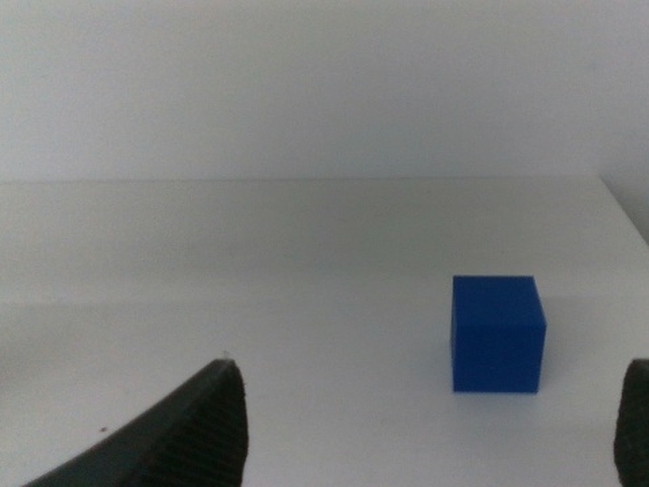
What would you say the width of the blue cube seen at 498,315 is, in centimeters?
5.0 cm
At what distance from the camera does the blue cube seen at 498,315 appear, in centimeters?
34.1 cm
